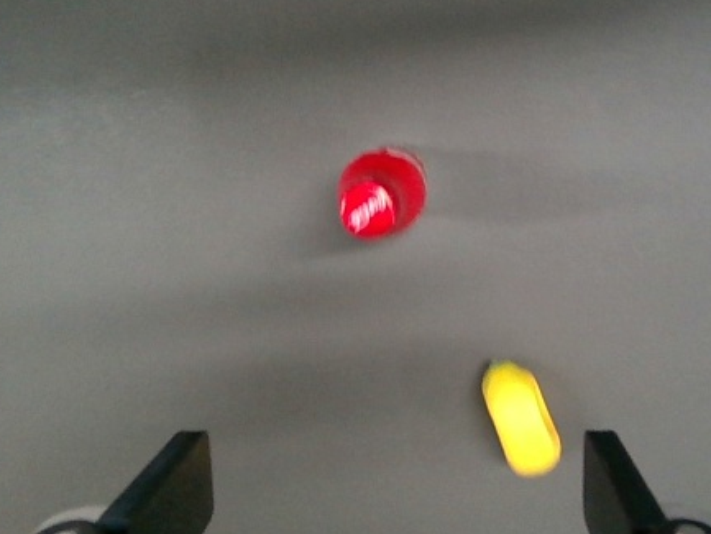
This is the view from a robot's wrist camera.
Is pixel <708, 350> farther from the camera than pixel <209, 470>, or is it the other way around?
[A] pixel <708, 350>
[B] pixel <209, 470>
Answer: [A] pixel <708, 350>
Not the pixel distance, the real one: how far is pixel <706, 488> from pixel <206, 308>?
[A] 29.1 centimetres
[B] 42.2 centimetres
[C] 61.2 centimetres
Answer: [B] 42.2 centimetres
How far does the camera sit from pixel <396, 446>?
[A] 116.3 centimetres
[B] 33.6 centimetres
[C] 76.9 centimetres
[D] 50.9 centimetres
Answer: [D] 50.9 centimetres
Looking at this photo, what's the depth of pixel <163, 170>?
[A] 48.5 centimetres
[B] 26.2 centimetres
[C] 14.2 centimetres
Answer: [A] 48.5 centimetres
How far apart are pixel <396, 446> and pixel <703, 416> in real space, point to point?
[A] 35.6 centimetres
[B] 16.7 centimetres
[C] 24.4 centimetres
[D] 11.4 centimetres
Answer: [C] 24.4 centimetres
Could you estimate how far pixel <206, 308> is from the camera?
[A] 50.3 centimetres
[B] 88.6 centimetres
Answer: [A] 50.3 centimetres
